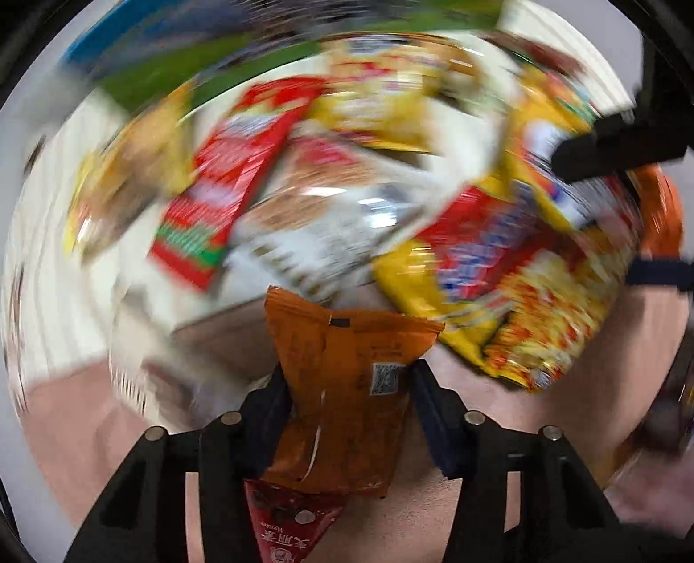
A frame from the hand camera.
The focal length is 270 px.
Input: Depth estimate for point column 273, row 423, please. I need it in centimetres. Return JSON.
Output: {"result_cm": 8.1}
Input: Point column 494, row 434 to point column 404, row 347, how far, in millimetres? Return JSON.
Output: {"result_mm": 50}
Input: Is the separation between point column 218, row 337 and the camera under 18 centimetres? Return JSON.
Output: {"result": true}
